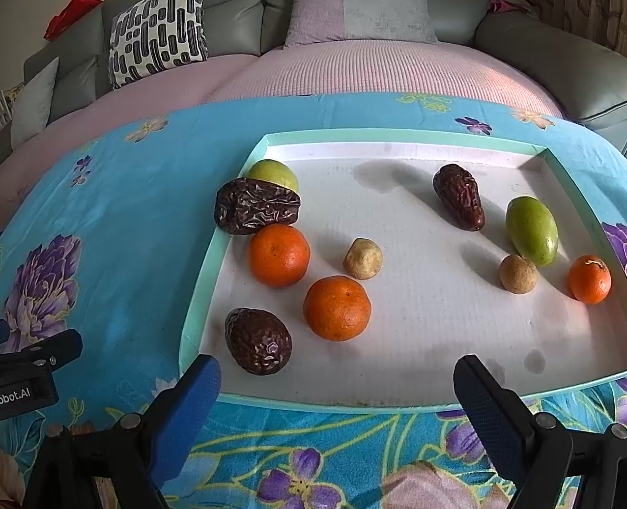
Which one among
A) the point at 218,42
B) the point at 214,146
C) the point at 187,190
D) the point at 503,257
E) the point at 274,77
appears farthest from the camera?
the point at 218,42

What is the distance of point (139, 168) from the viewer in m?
0.334

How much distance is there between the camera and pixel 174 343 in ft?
0.572

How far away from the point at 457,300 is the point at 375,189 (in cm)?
11.4

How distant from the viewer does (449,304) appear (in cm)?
16.8

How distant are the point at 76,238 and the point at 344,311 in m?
0.313

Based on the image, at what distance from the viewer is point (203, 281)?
17.0 cm

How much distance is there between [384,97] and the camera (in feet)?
1.217

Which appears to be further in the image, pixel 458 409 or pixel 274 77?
pixel 274 77

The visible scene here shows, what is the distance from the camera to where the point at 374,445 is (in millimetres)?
124

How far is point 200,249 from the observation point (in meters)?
0.225

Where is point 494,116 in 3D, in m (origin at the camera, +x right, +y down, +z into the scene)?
(0.240, -0.194, 0.325)

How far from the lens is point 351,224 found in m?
0.217

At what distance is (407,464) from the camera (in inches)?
4.48

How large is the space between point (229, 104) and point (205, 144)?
0.384 feet

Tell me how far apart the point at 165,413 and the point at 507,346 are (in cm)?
17.4

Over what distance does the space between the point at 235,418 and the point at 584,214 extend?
30.1 cm

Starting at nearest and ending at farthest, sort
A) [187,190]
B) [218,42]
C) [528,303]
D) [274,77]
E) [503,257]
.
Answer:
1. [528,303]
2. [503,257]
3. [187,190]
4. [274,77]
5. [218,42]

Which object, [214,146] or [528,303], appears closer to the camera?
[528,303]

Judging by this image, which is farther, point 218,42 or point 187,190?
point 218,42

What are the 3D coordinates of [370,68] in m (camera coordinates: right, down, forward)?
(0.094, -0.335, 0.458)

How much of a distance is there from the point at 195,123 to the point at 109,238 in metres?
0.219

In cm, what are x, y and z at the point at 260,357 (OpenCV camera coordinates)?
(-2.6, 4.9, 13.7)
